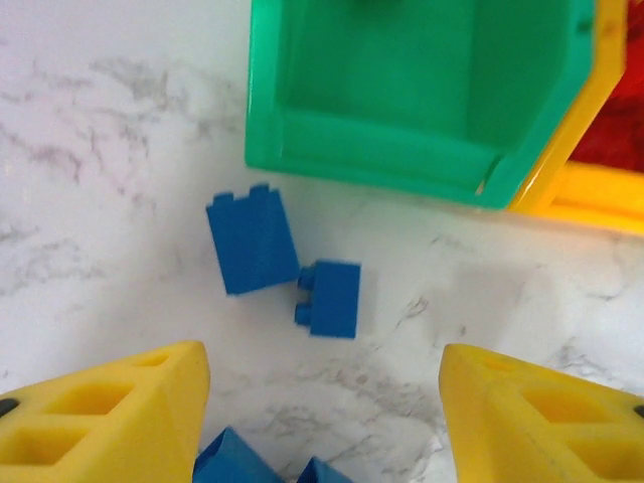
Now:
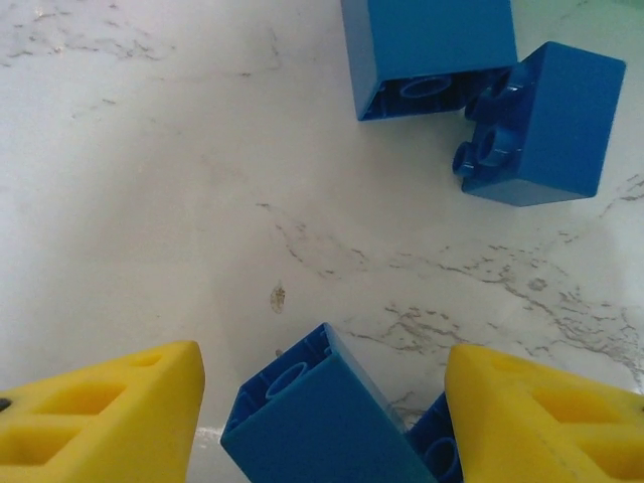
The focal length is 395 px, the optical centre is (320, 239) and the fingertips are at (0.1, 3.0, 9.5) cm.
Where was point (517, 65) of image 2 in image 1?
[303, 273]
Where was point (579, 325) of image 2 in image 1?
[392, 401]
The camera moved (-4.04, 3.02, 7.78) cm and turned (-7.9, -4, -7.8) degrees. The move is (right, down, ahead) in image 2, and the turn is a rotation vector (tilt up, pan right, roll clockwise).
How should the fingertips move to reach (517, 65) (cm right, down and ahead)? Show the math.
In image 1: (303, 273)
Lens distortion: small
With the camera's turn undone = (303, 273) rotated by (7.9, 4, 7.8) degrees = (330, 218)
Parallax in x = 330 - 517 = -187 px
Pixels from centre = 330 - 320 = 10 px
Depth = (focal length * move right - pixels from centre * move ahead) / parallax = (395 * (-4.04) - 10 * 7.78) / (-187) = (-1595.8 - 77.8) / (-187) = -1673.6 / (-187) = 8.9 cm
Right of the camera = (x - centre x) * depth / focal length = (517 - 320) * 8.9 / 395 = 4.4 cm
Down from the camera = (y - centre y) * depth / focal length = (65 - 239) * 8.9 / 395 = -3.9 cm
From the fingertips = (right, down, depth) - fingertips = (4.4, -3.9, 8.9) - (0.1, 3.0, 9.5) = (4.3, -6.9, -0.6) cm
Between the fingers? no
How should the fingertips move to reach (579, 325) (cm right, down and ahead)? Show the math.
In image 1: (392, 401)
Lens distortion: small
With the camera's turn undone = (392, 401) rotated by (7.9, 4, 7.8) degrees = (398, 352)
Parallax in x = 398 - 579 = -181 px
Pixels from centre = 398 - 320 = 78 px
Depth = (focal length * move right - pixels from centre * move ahead) / parallax = (395 * (-4.04) - 78 * 7.78) / (-181) = (-1595.8 - 606.84) / (-181) = -2202.64 / (-181) = 12.2 cm
Right of the camera = (x - centre x) * depth / focal length = (579 - 320) * 12.2 / 395 = 8.0 cm
Down from the camera = (y - centre y) * depth / focal length = (325 - 239) * 12.2 / 395 = 2.7 cm
From the fingertips = (right, down, depth) - fingertips = (8.0, 2.7, 12.2) - (0.1, 3.0, 9.5) = (7.9, -0.3, 2.7) cm
Between the fingers? no
